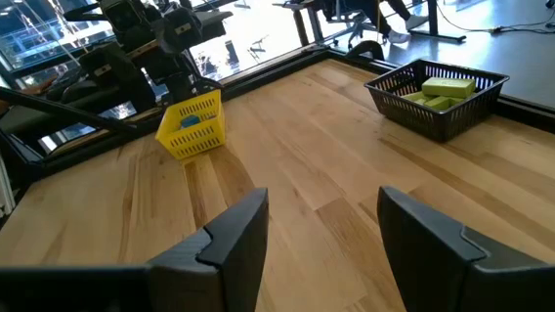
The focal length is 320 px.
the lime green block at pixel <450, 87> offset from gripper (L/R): 18.9 centimeters to the right.
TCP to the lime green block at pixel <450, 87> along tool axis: 32.3 centimeters.
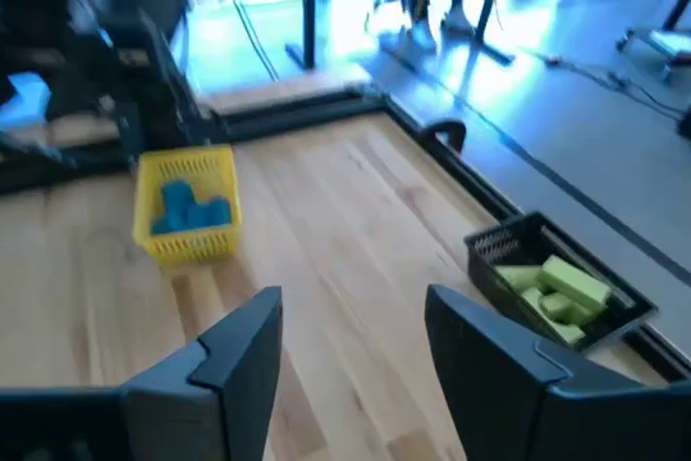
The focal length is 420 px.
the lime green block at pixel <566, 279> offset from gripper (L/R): 23.6 centimeters to the right.
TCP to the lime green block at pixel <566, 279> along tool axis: 28.0 centimeters.
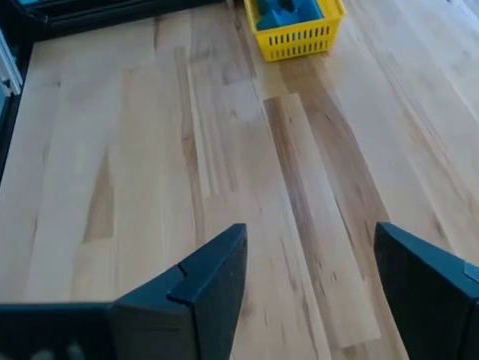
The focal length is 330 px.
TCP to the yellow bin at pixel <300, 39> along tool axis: 33.9 centimeters.
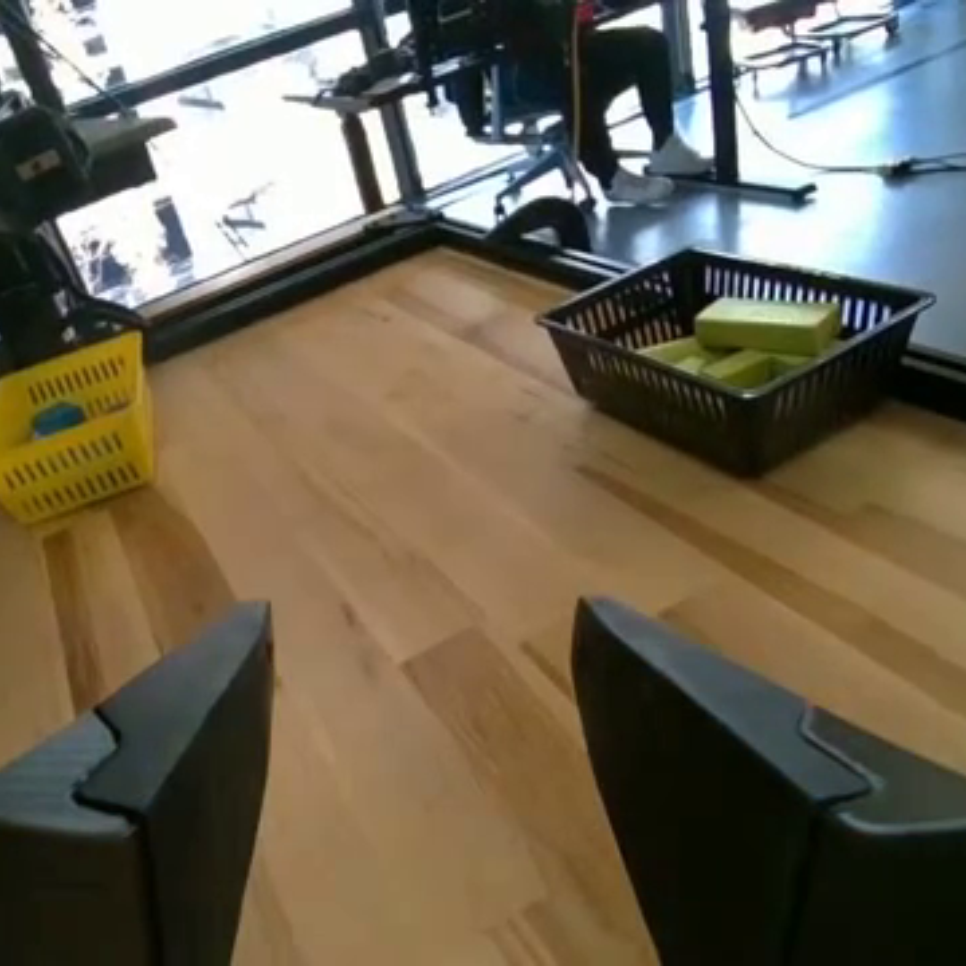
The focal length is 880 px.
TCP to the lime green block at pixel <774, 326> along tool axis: 32.4 centimeters.
